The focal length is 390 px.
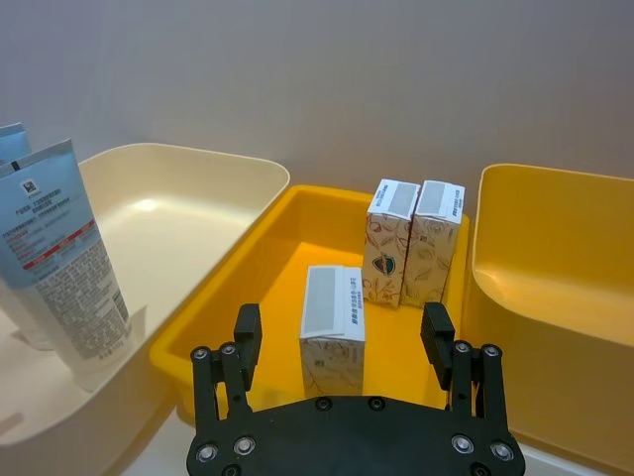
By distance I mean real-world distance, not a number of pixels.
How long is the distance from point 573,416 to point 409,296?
0.15m

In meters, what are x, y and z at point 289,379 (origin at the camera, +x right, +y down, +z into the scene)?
(-0.023, 0.112, 0.308)

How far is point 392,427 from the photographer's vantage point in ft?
0.37

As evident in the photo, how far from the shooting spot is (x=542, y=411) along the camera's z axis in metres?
0.23

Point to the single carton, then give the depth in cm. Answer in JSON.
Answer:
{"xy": [332, 297], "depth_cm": 22.8}

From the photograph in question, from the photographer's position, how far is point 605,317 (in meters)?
0.34

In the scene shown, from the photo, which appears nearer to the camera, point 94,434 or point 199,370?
point 199,370

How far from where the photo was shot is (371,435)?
0.11 meters

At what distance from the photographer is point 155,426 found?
0.27m

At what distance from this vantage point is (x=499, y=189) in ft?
1.16

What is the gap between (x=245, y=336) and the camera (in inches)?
5.98

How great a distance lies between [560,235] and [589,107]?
113 mm

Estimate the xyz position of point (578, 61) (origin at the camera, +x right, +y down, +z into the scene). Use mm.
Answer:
(198, -135, 294)

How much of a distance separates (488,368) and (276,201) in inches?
10.73

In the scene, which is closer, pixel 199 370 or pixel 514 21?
pixel 199 370

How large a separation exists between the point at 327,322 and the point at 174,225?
327mm

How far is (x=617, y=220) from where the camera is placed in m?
0.34

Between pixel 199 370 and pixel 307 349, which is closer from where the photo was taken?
pixel 199 370
